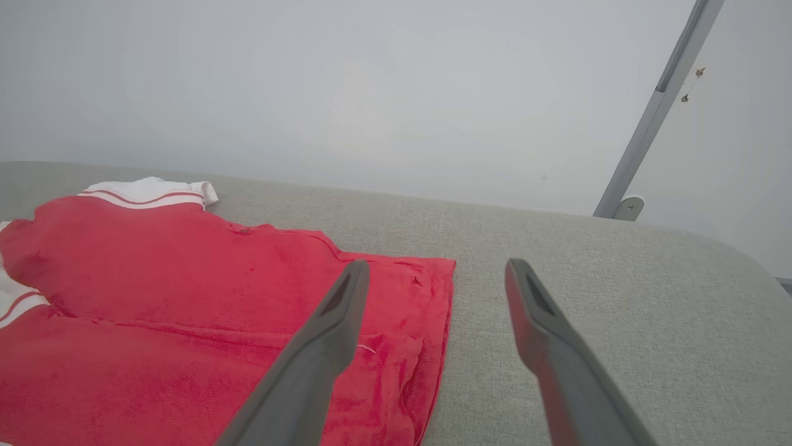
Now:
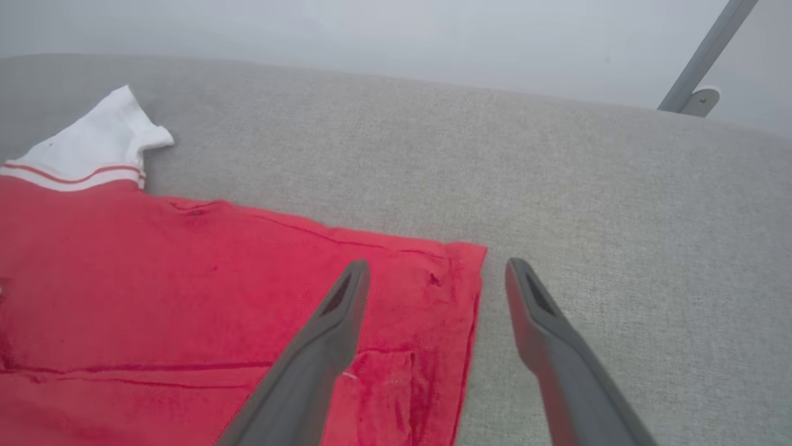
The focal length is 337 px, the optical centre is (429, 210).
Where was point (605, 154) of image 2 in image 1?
[550, 253]
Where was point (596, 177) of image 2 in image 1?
[544, 273]
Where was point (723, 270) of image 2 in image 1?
[665, 353]
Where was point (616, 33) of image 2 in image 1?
[550, 153]
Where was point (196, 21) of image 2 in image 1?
[183, 137]
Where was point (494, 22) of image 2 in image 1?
[450, 145]
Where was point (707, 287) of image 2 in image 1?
[654, 370]
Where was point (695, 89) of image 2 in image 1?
[622, 198]
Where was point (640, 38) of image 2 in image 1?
[569, 157]
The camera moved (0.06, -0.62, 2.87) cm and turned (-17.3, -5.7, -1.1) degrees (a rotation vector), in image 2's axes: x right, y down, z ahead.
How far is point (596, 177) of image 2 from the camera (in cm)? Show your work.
Same point in image 1: (544, 273)
Lens distortion: small
Without the rotation = (544, 273) rotated by (17.3, 5.7, 1.1) degrees = (581, 173)
Shift in x = 581 - 596 = -15 px
Pixels from centre = 581 - 429 = 152 px
Depth = (focal length * move right - pixels from centre * move ahead) / shift = (337 * 0.06 - 152 * 2.87) / (-15) = (20.22 - 436.24) / (-15) = -416.02 / (-15) = 27.7 cm
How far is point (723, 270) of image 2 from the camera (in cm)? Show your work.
Same point in image 1: (665, 353)
Lens distortion: too large to triangulate
Depth: about 23.5 cm
